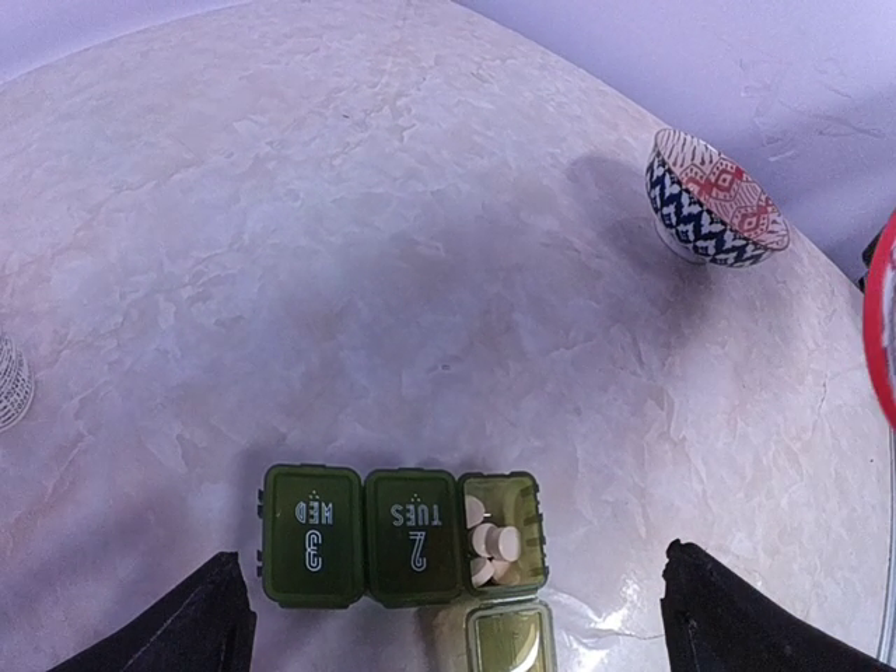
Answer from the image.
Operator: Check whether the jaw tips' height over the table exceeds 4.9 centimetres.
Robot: Yes.
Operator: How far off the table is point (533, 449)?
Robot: 0.0 centimetres.
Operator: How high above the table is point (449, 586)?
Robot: 2.3 centimetres.
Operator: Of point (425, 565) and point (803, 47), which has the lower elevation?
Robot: Point (425, 565).
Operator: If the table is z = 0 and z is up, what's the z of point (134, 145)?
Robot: 0.0 centimetres.
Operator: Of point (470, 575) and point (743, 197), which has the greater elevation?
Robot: Point (743, 197).
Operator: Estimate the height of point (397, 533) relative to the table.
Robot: 2.6 centimetres.
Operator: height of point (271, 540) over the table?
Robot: 2.5 centimetres.
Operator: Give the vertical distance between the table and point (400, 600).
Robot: 2.2 centimetres.
